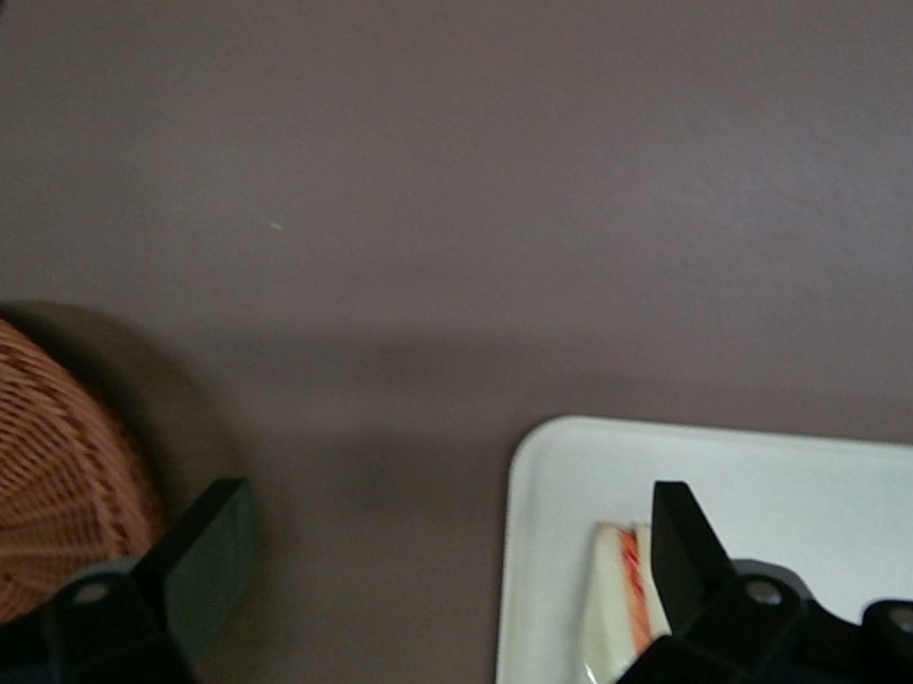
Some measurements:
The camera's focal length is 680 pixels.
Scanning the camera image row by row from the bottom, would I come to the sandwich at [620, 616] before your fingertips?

yep

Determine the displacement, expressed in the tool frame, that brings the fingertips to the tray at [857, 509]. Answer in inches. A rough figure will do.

7 right / 4 down / 6 forward

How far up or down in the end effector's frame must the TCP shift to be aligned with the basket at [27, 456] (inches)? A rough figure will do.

3 down

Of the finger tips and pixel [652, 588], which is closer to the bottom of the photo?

pixel [652, 588]

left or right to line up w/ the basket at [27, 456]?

left

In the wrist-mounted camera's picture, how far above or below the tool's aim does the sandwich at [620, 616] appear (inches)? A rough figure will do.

5 down

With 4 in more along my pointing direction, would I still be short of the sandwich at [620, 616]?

yep

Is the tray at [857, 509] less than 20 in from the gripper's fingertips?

yep

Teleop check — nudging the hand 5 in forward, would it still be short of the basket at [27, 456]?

yep

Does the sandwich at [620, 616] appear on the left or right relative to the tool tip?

right

